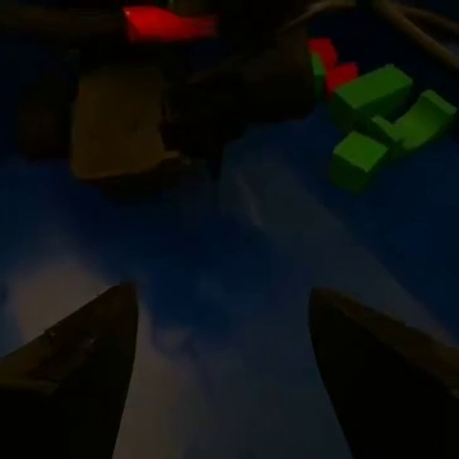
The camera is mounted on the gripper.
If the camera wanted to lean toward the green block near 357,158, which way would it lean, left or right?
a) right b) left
a
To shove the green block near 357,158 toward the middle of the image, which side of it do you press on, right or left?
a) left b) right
b
